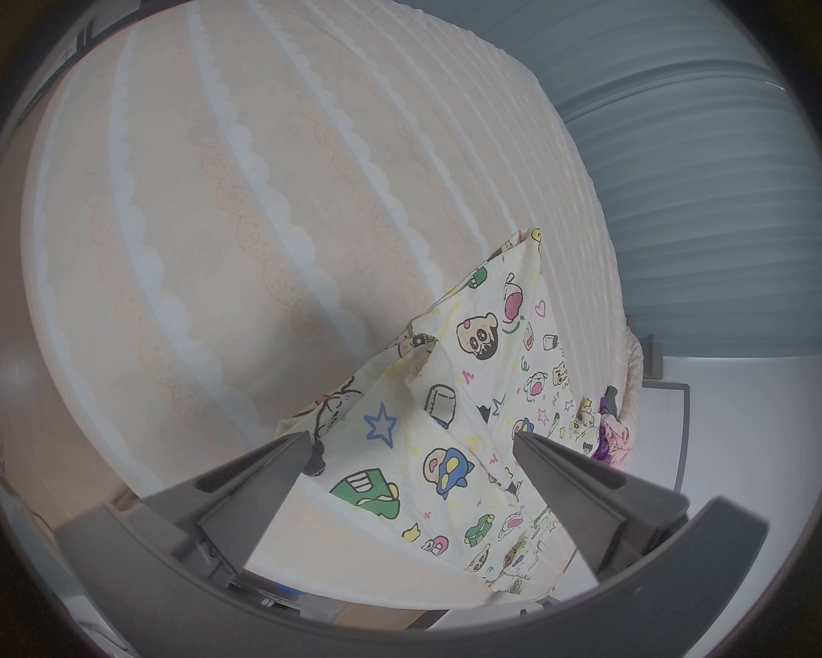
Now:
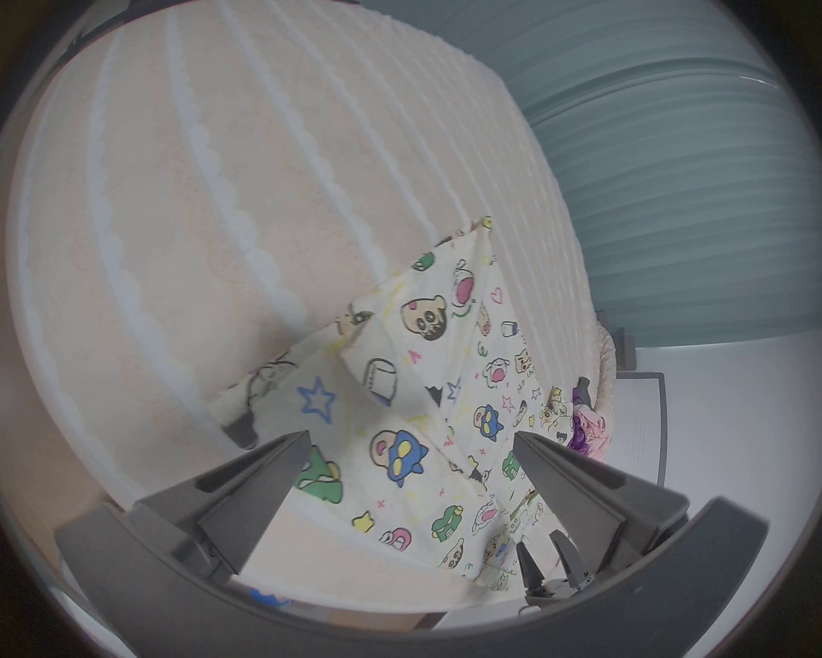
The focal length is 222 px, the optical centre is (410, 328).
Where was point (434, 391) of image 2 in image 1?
[484, 410]
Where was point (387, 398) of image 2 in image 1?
[446, 422]
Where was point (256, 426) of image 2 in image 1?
[324, 455]
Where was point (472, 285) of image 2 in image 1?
[520, 301]
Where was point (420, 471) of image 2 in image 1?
[464, 484]
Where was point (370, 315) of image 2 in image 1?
[433, 340]
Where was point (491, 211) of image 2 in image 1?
[536, 219]
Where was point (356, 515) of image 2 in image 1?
[407, 527]
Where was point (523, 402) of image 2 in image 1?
[556, 415]
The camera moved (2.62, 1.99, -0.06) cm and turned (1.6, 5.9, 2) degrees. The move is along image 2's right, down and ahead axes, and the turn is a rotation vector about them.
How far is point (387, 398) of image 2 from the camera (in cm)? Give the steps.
In image 1: (446, 422)
Lens distortion: small
Without the rotation = (446, 422) rotated by (-1.6, -5.9, -2) degrees = (426, 427)
Disparity in x = 426 − 387 = 39 px
Pixels from centre = 426 − 410 = 16 px
Depth = (focal length × move right − pixels from centre × move ahead) / disparity = (222 × 2.62 − 16 × (-0.06)) / 39 = (581.64 − (-0.96)) / 39 = 582.6 / 39 = 14.9 cm
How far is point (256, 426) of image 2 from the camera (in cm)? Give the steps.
In image 1: (324, 455)
Lens distortion: too large to triangulate
Estimated depth ≈ 9.6 cm
